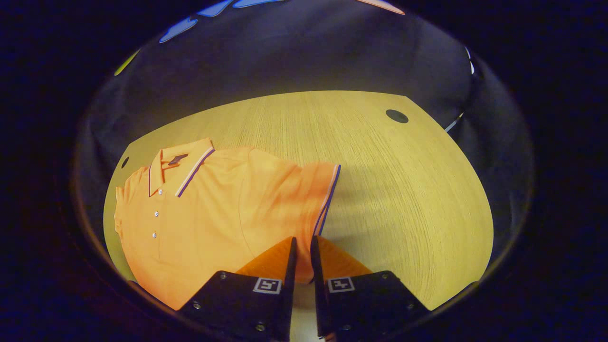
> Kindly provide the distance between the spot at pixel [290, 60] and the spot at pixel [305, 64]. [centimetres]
4.3 centimetres
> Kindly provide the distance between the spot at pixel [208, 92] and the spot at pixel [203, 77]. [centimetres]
7.3 centimetres
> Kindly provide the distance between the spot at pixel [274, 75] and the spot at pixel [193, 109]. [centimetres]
34.2 centimetres
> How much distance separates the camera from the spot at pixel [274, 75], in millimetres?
340 millimetres
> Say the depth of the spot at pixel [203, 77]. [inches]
12.0 inches
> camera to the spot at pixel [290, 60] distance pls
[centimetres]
29.3 centimetres
